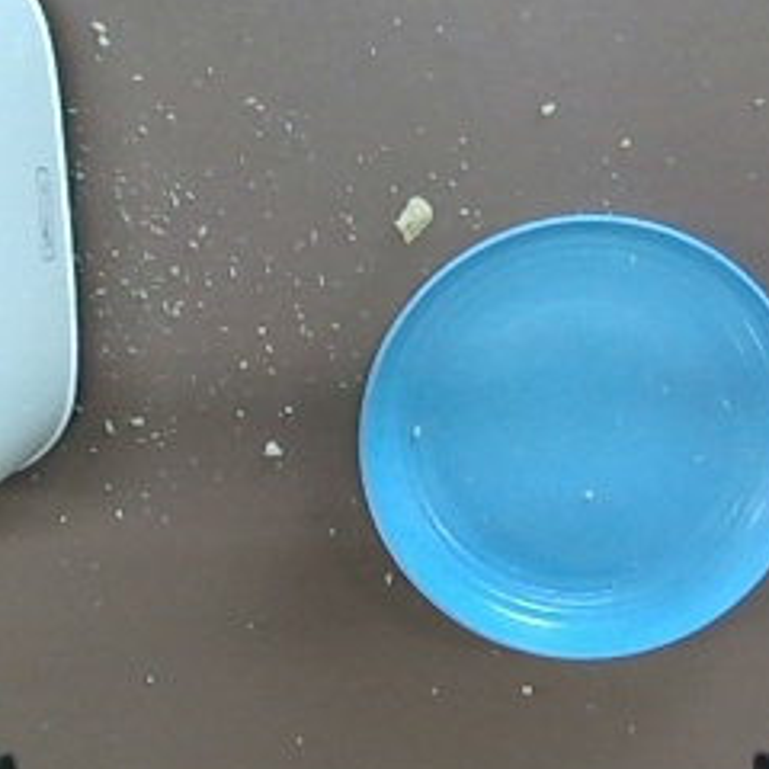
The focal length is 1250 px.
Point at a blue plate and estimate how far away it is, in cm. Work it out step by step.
Pixel: (591, 395)
Endpoints: (490, 634), (687, 239)
Size in pixels = sqrt((687 - 490)**2 + (634 - 239)**2) = 441 px
True size ~ 19.5 cm
Depth = focal length * true size / size in pixels = 1250 * 19.5 / 441 = 55.3 cm
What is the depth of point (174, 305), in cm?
54.9
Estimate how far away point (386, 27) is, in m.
0.53
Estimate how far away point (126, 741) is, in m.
0.58
